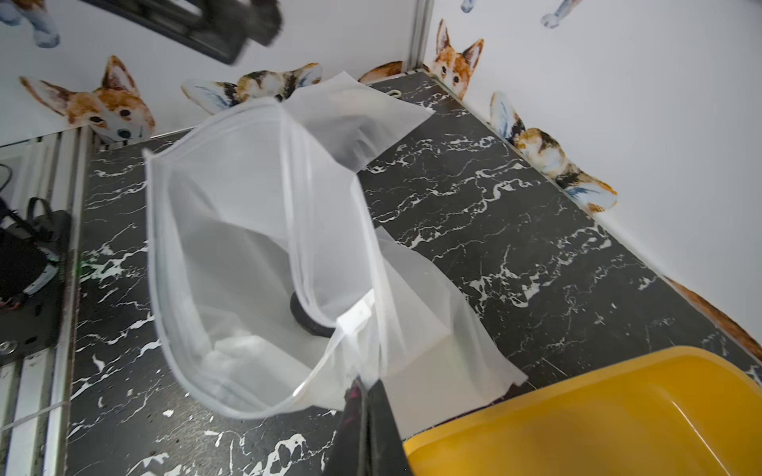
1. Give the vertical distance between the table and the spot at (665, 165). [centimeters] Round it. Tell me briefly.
It's 9 cm up.
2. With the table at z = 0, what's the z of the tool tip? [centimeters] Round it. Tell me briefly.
The drop is 21 cm.
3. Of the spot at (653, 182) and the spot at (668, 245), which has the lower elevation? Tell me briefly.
The spot at (668, 245) is lower.
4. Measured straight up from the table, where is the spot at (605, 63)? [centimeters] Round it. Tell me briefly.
Its height is 15 cm.
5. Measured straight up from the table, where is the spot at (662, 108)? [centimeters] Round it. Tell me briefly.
It's 14 cm up.
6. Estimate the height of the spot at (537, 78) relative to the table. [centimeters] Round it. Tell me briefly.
It's 10 cm up.
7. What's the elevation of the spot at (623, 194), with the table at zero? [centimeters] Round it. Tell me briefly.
Its height is 3 cm.
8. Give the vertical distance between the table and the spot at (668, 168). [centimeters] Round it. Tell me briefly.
Its height is 9 cm.
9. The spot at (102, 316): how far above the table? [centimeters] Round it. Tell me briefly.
It's 0 cm up.
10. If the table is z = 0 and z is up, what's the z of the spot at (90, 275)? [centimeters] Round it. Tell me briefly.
It's 0 cm up.
